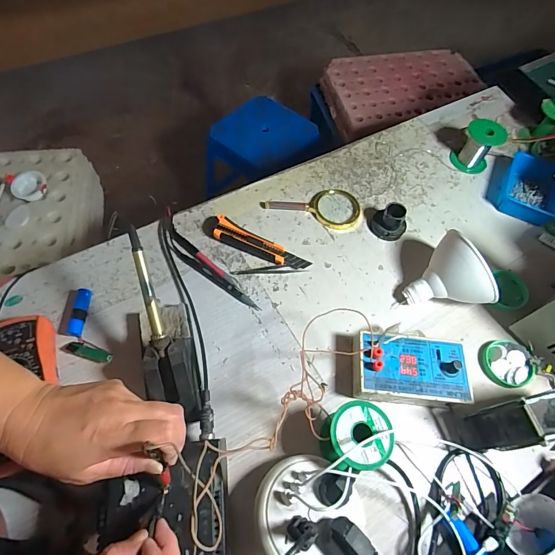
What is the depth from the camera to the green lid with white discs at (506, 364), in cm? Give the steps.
Edge pixels: (479, 363), (534, 363)
Physical size parallel to the image plane: about 7.6 cm
Size in the image = 534 - 479 = 55 px
Focal length: about 360 px
Distance = focal length * physical size / size in the image = 360 * 7.6 / 55 = 49.7 cm
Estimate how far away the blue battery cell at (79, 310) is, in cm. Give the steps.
Edge pixels: (85, 288), (73, 336)
Physical size parallel to the image plane: about 6.8 cm
Size in the image = sqrt((85 - 73)^2 + (336 - 288)^2) = 49 px
Distance = focal length * physical size / size in the image = 360 * 6.8 / 49 = 50.0 cm
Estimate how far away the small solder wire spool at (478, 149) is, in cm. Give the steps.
Edge pixels: (496, 122), (458, 170)
Physical size parallel to the image plane: about 11.4 cm
Size in the image = sqrt((496 - 458)^2 + (170 - 122)^2) = 61 px
Distance = focal length * physical size / size in the image = 360 * 11.4 / 61 = 67.3 cm
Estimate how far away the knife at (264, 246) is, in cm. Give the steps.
Edge pixels: (207, 218), (303, 269)
Physical size parallel to the image plane: about 17.1 cm
Size in the image = sqrt((303 - 207)^2 + (269 - 218)^2) = 109 px
Distance = focal length * physical size / size in the image = 360 * 17.1 / 109 = 56.5 cm
